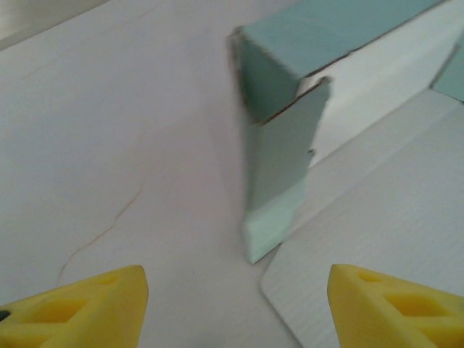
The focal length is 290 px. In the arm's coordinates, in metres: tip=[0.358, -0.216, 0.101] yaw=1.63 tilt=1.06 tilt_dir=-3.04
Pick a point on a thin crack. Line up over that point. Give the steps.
Thin crack: at (131, 202)
Where the gripper would land: (248, 317)
Gap right in the image ≈ -0.083 m
Gap up in the image ≈ 0.077 m
Image right, in the arm's axes = (cos(yaw), sin(yaw)) = (cos(1.63), sin(1.63)) = (-0.059, 0.998)
Image up, in the arm's axes = (-sin(yaw), cos(yaw)) = (-0.998, -0.059)
Move = gap right × image right + gap up × image up = -0.083 × (-0.059, 0.998) + 0.077 × (-0.998, -0.059) = (-0.072, -0.087) m
Goal = tip + move = (0.358, -0.216) + (-0.072, -0.087) = (0.286, -0.303) m
Length of the move = √((-0.072)² + (-0.087)²) = 0.113 m
Lined up already (within 0.02 m)? 0.113 ≥ 0.02, so no
